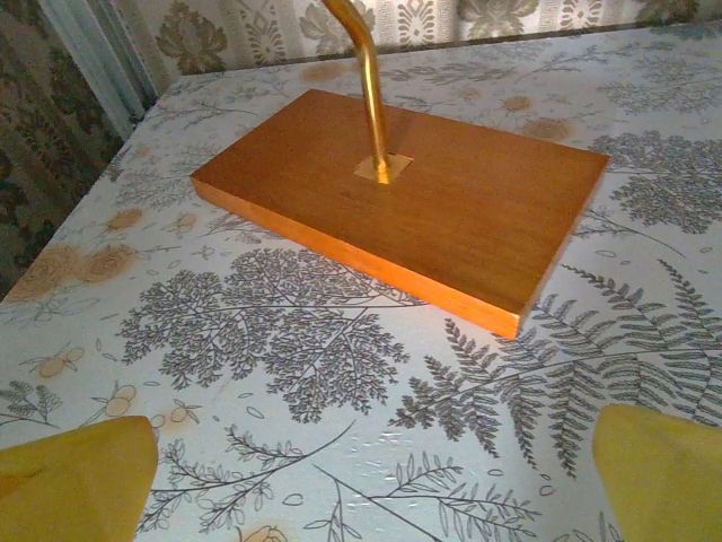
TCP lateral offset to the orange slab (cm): right by 1.6
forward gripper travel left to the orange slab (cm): 15.7
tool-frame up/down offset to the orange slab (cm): up by 0.6
